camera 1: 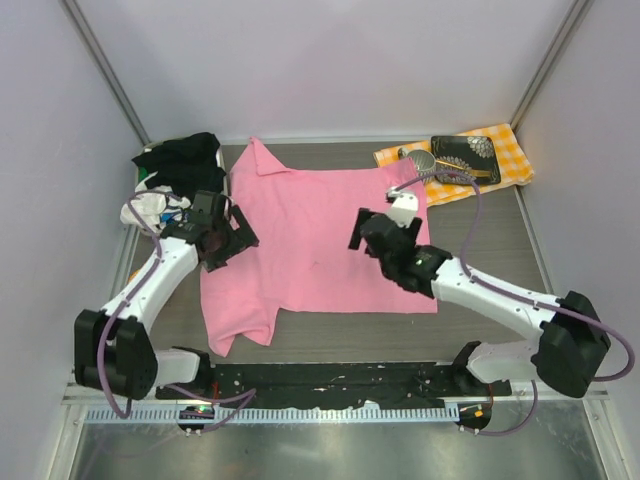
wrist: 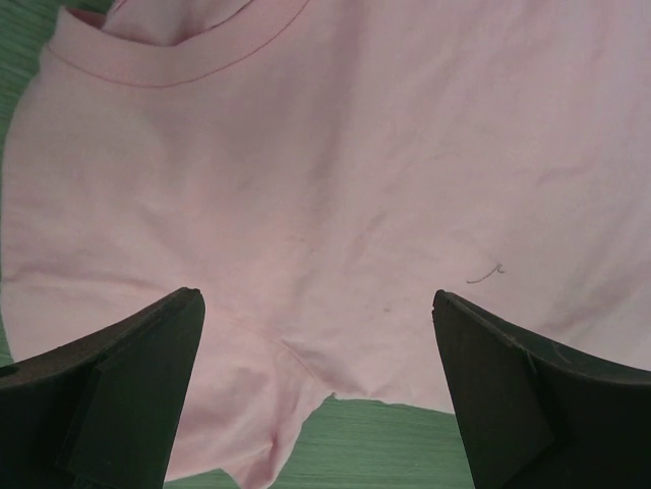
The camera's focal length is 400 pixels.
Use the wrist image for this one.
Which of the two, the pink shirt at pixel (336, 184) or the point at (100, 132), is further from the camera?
pink shirt at pixel (336, 184)
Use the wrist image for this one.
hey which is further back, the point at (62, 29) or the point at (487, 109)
point at (487, 109)
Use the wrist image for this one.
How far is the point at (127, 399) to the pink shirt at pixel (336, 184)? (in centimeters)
17.1
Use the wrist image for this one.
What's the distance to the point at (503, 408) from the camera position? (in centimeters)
9.2
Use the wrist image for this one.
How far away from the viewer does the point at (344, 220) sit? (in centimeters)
24.9
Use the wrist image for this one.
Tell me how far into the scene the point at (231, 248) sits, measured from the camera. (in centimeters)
23.3
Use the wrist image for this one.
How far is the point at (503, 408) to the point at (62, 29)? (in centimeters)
21.6
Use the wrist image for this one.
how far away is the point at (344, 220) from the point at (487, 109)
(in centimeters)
11.3
